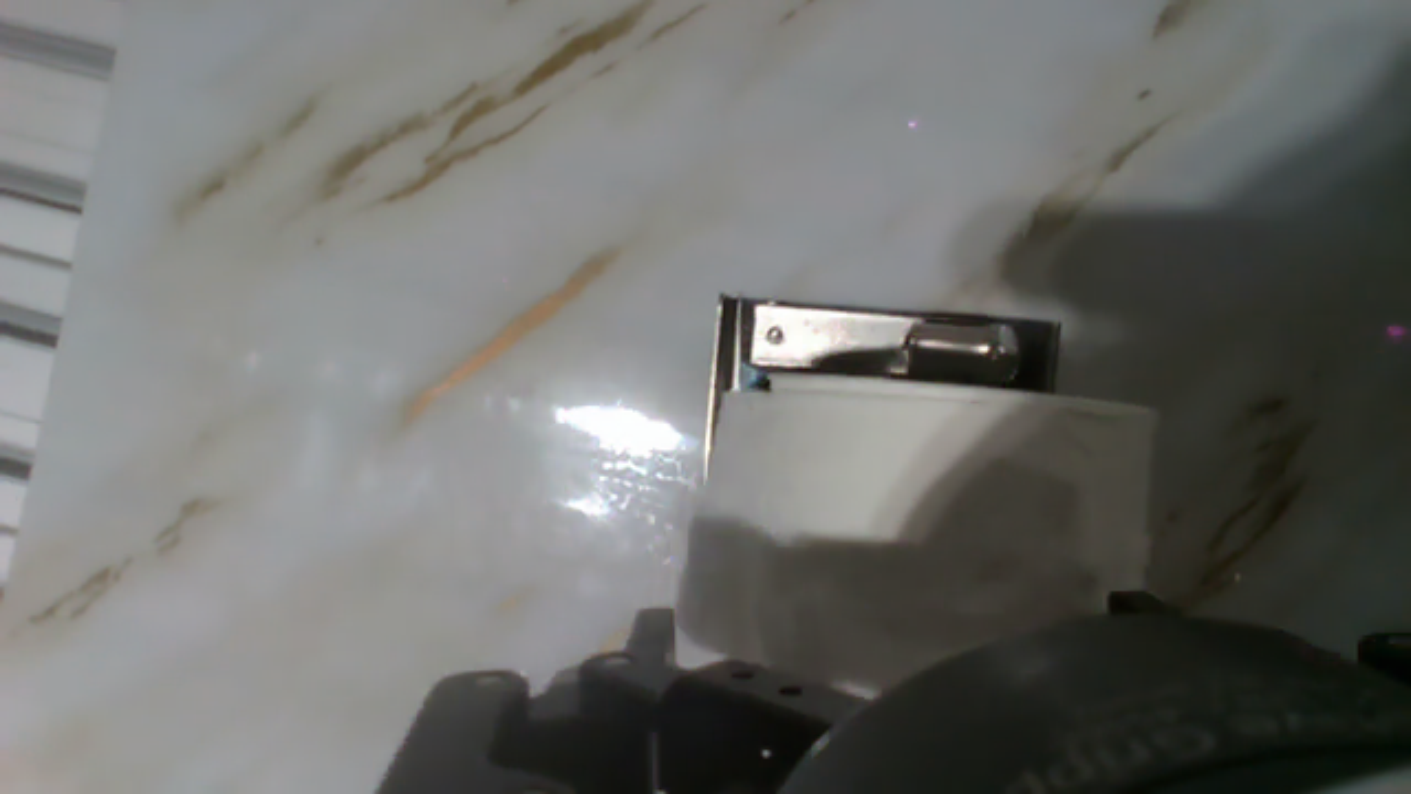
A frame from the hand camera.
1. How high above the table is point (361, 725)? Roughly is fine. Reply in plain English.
Measured up from the table, point (361, 725) is at 0 in.
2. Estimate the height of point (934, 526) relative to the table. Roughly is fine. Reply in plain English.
Measured up from the table, point (934, 526) is at 5 in.
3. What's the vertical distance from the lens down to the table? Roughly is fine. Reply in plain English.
The lens's height over the table is 12 in.
